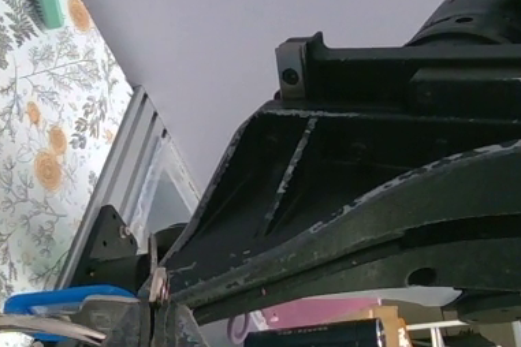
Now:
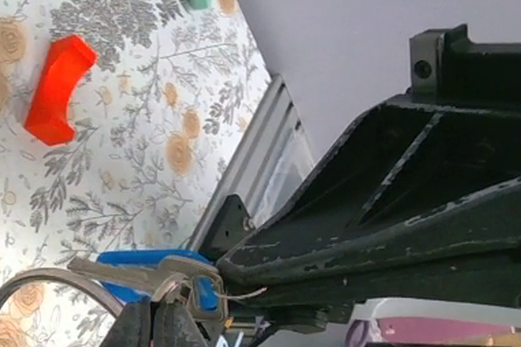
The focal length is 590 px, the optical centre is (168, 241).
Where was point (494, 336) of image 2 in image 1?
[364, 310]
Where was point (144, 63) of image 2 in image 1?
[2, 84]
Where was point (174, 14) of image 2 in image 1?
[28, 34]
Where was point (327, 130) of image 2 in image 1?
[194, 136]
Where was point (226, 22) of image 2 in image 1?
[82, 39]
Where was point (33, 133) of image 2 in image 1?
out of view
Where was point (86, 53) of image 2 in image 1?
out of view
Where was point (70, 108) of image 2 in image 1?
out of view
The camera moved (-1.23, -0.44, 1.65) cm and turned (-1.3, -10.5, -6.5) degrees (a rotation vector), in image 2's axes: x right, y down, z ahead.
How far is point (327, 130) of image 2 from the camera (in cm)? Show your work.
In image 1: (194, 136)
Lens distortion: small
With the camera's turn undone = (194, 136) rotated by (1.3, 10.5, 6.5) degrees = (318, 129)
Disparity in x = 318 − 327 = -9 px, too small to triangulate
Depth by eye ≈ 78.7 cm
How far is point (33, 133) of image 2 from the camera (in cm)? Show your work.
In image 1: out of view, so can't triangulate
Depth by eye ≈ 41.1 cm
